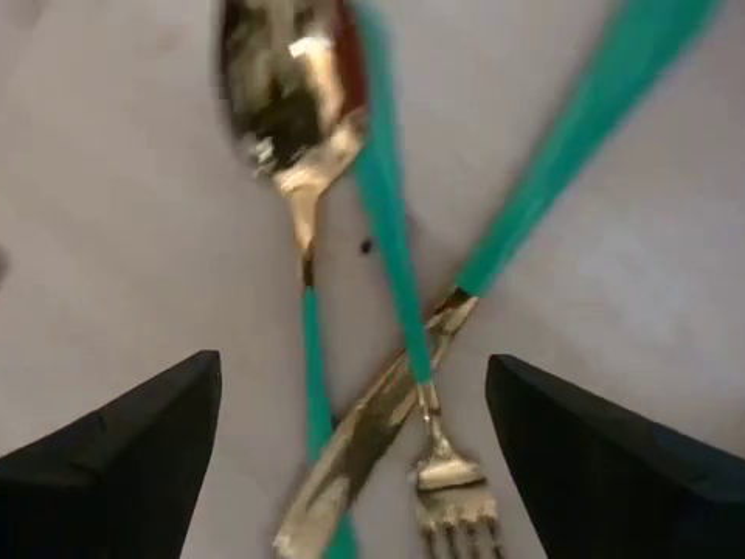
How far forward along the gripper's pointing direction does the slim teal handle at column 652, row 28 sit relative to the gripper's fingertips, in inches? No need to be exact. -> 2 inches.
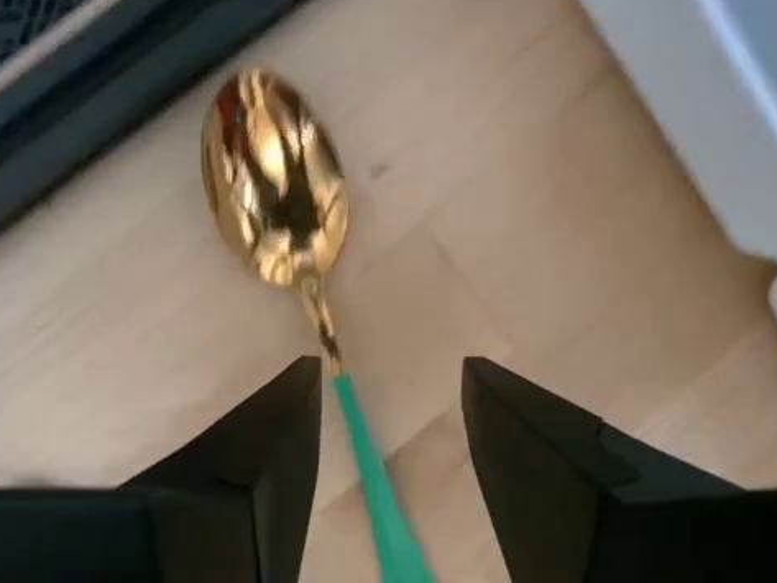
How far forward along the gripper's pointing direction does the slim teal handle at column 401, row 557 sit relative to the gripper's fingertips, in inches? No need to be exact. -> 1 inch.
